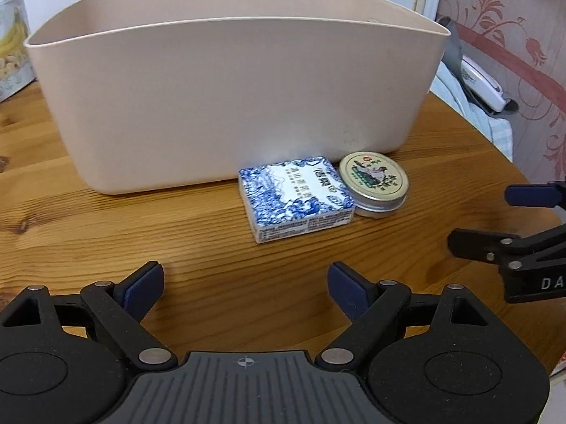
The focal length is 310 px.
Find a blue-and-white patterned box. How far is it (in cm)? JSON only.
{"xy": [295, 202], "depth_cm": 18.0}
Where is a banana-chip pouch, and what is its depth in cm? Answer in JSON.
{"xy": [1, 45], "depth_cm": 29.2}
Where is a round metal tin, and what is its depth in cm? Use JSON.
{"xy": [375, 183], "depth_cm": 19.5}
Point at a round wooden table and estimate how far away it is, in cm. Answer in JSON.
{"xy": [40, 219], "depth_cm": 18.9}
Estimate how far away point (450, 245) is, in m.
0.173
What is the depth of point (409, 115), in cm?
20.9
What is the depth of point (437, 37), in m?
0.156
